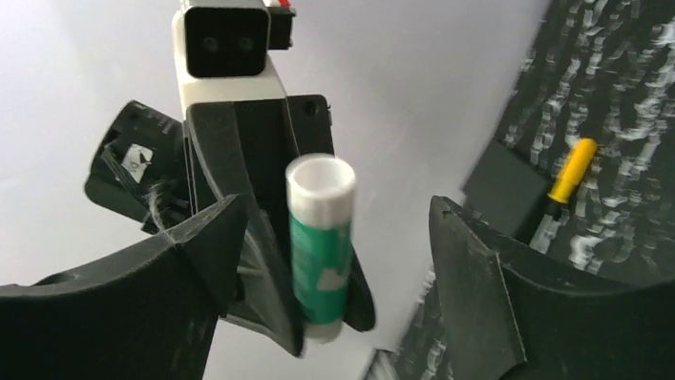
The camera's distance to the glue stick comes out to 0.124 m.
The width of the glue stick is 0.019 m.
